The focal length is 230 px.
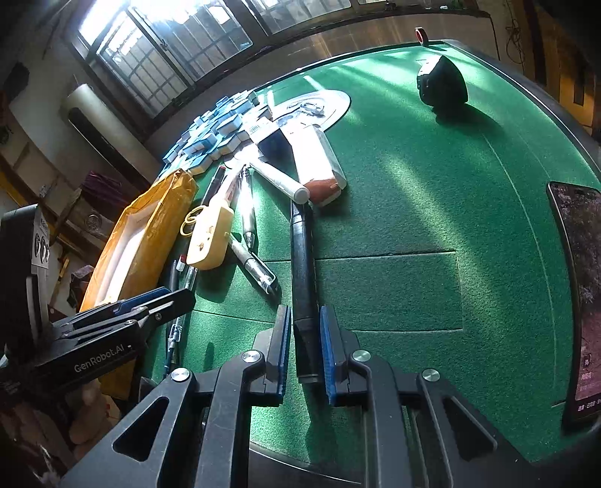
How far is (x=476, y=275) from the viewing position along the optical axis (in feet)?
0.348

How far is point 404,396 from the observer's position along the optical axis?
0.063 metres

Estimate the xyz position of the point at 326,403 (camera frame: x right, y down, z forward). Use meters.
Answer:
(0.014, 0.083, 0.109)

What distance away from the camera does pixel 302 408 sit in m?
0.113

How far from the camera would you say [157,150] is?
159.4cm

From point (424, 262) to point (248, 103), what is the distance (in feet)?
1.610

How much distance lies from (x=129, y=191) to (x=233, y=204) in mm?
1198

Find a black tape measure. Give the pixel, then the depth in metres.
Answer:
(441, 83), 0.163 metres

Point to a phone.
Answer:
(580, 297)

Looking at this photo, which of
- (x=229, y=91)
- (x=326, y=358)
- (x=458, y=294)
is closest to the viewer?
(x=326, y=358)

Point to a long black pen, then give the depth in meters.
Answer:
(302, 270), 0.144 meters

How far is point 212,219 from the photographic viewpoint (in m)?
0.202

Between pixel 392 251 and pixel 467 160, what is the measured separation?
0.112 meters

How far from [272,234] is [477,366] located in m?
0.181

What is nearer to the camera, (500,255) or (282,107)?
(500,255)

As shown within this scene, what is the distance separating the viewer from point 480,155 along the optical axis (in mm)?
141

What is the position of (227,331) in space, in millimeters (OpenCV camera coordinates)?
(-58, 60, 166)

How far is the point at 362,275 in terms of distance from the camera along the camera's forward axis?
143 mm

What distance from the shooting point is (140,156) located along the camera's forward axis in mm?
1439

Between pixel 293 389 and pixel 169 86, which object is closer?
pixel 293 389
